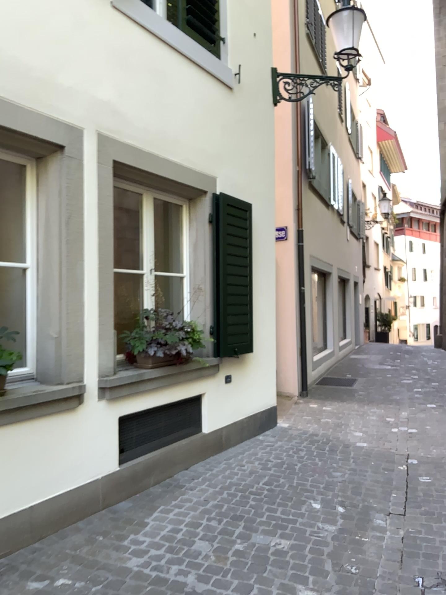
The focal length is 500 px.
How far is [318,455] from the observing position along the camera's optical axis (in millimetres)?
4559

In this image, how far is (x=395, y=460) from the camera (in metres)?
4.49

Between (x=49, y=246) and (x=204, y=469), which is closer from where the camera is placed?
(x=49, y=246)

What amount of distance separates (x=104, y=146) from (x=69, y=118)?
0.34m

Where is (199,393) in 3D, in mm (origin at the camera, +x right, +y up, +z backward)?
(-216, -867, -4473)

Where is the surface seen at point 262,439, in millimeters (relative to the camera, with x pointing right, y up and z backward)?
(384, -1426, -4973)

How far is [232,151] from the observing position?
4980 millimetres

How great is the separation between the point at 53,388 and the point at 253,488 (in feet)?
5.57

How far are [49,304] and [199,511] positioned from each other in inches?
67.3

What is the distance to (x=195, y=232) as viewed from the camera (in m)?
4.60

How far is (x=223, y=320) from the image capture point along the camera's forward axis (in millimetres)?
4594

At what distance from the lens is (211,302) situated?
4574 mm

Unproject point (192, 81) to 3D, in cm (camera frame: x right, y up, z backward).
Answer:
(-28, 190, -443)

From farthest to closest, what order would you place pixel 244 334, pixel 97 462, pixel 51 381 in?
pixel 244 334
pixel 97 462
pixel 51 381

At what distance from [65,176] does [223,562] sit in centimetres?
252

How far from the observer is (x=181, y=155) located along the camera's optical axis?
4242 mm

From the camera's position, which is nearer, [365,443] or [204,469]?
[204,469]

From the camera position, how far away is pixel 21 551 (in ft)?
9.30

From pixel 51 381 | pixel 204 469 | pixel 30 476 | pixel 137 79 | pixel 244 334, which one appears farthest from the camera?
pixel 244 334

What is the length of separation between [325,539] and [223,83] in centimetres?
402

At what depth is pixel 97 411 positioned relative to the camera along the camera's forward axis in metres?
3.42

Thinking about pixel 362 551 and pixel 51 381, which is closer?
pixel 362 551

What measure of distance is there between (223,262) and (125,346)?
129cm
